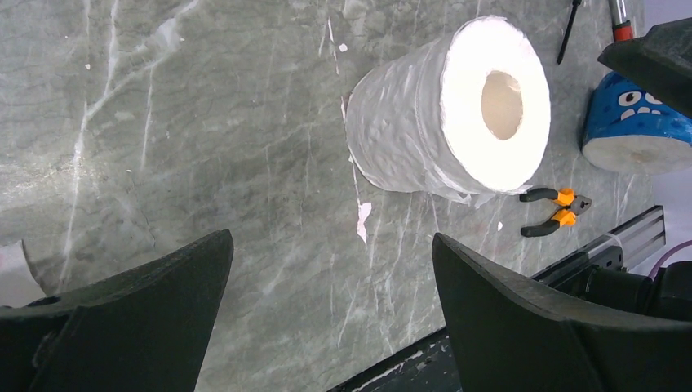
Query: Does the ray from the fingers go within 30mm of the plain white paper towel roll? Return a boolean.
Result: False
Query: What side-to-side motion aligns the claw with the screwdriver at <565, 41>, in mm?
Result: 273mm right.
Query: Ignoring left-right and up-down, how far ahead of the fingers along the gripper's axis is the screwdriver at <565, 41>, in mm?
Result: Around 341mm.
